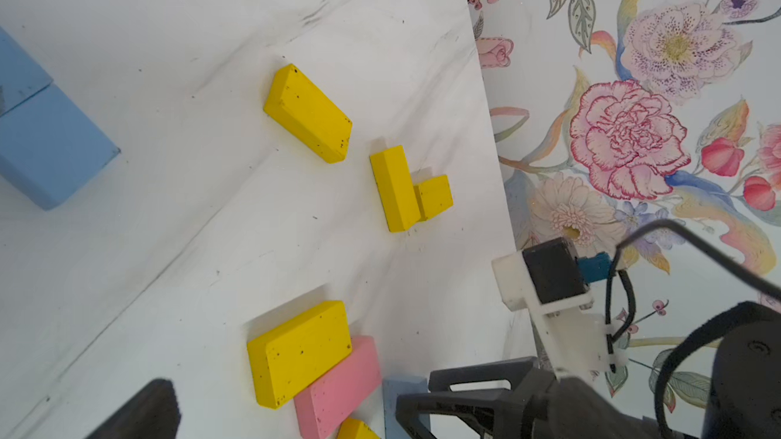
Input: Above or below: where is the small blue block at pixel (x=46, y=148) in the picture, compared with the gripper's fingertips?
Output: The small blue block at pixel (x=46, y=148) appears above the gripper's fingertips in the picture.
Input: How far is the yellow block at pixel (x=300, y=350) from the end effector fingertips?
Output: 4.7 inches away.
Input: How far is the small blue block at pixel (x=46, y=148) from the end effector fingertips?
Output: 5.1 inches away.
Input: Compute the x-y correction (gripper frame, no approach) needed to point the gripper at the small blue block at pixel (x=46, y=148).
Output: Move the gripper 4.3 inches left and 1.4 inches up.
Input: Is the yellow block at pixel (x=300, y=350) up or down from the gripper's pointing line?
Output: In gripper coordinates, the vertical direction toward the yellow block at pixel (x=300, y=350) is down.
